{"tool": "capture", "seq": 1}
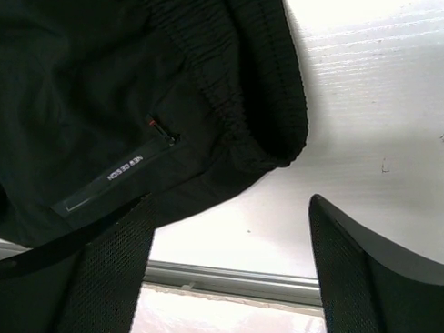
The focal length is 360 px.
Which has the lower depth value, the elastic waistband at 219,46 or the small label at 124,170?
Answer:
The elastic waistband is closer to the camera.
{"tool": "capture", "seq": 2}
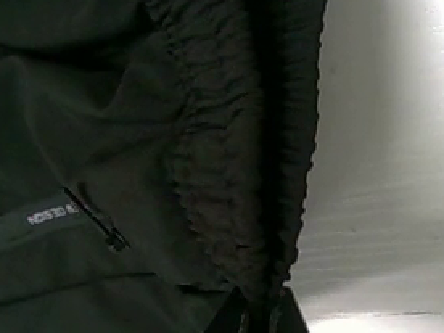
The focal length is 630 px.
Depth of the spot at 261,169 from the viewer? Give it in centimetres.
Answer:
Around 15.5 cm.
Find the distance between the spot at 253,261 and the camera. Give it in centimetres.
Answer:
Roughly 14.9 cm.
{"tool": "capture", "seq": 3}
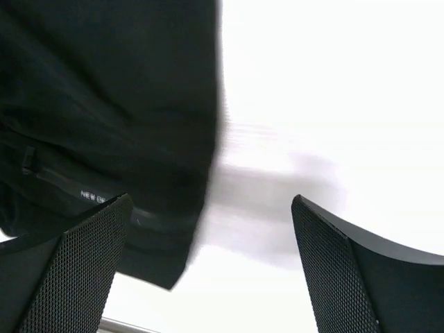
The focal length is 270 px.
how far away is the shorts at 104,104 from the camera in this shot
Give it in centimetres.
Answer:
Somewhere near 21.7 cm.
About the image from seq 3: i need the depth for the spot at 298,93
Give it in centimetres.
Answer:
Roughly 19.5 cm.
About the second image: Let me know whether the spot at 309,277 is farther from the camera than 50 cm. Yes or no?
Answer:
No.
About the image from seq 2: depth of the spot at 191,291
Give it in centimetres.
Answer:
The depth is 22.2 cm.
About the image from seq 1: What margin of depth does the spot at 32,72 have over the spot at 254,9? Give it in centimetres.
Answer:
Roughly 6.9 cm farther from the camera.
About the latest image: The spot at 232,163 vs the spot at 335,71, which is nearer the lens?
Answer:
Closer: the spot at 335,71
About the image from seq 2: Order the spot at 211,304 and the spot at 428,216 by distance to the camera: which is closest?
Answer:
The closer one is the spot at 428,216.
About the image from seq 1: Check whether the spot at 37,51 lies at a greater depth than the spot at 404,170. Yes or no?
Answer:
Yes.
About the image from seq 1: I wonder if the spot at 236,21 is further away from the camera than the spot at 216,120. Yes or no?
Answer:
No.
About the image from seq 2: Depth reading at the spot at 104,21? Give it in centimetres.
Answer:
19.4 cm from the camera.
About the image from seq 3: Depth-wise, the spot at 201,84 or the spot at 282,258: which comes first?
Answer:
I'd say the spot at 201,84.
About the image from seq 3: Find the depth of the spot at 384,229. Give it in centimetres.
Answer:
I'd say 21.8 cm.
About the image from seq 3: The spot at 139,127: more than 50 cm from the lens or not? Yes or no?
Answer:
No.
